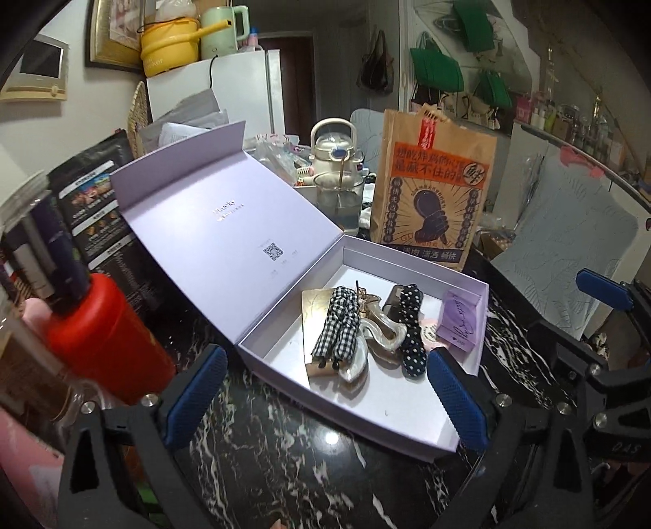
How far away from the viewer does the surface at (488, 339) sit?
27.8 centimeters.
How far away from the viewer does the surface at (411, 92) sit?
141.0 centimeters.
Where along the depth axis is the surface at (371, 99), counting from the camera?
192.5 centimeters.
